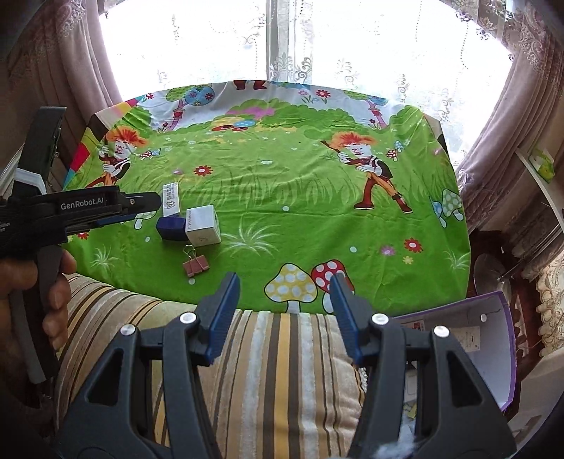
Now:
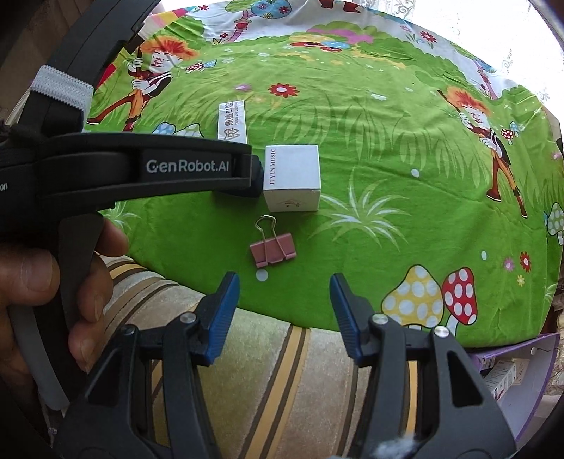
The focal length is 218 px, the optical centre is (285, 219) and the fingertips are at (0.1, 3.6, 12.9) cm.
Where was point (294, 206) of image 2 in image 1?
[204, 240]
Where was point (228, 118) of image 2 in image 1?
[168, 195]
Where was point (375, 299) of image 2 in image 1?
[259, 287]
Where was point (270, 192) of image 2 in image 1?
[188, 233]
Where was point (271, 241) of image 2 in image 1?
[193, 260]
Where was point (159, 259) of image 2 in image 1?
[133, 281]
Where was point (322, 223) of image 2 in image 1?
[223, 248]
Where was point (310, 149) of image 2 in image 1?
[210, 206]
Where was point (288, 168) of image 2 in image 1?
[197, 218]
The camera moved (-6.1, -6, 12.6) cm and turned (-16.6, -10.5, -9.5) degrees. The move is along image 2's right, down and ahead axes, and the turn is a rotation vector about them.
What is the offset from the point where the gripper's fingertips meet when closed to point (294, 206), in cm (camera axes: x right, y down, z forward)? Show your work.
Match in image 1: (204, 240)
Lens distortion: too large to triangulate
Depth by eye ≈ 17.0 cm
Right of the camera = (x − centre x) × depth / focal length = (294 − 285) × 17.0 / 218 = 0.7 cm
Down from the camera = (y − centre y) × depth / focal length = (206 − 219) × 17.0 / 218 = -1.0 cm
Offset = (right, down, depth) − fingertips = (0.7, -1.0, 17.0) − (0.1, 3.6, 12.9) = (0.6, -4.6, 4.1) cm
Between the fingers? no
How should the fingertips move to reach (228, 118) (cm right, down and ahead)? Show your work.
Match in image 1: (168, 195)
Lens distortion: too large to triangulate
Depth by eye ≈ 20.9 cm
Right of the camera ≈ -6.1 cm
Down from the camera ≈ -10.7 cm
Offset = (right, down, depth) − fingertips = (-6.1, -10.7, 20.9) − (0.1, 3.6, 12.9) = (-6.2, -14.3, 8.0) cm
Between the fingers? no
